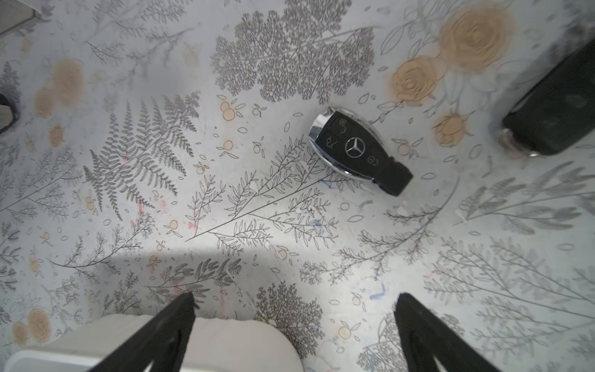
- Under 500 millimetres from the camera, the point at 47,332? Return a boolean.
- true
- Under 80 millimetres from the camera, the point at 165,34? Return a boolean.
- false
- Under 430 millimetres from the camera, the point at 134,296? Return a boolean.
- true
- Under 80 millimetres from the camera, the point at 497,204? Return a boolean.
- false
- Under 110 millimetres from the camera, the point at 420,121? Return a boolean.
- false
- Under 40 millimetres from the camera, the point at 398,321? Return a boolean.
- false
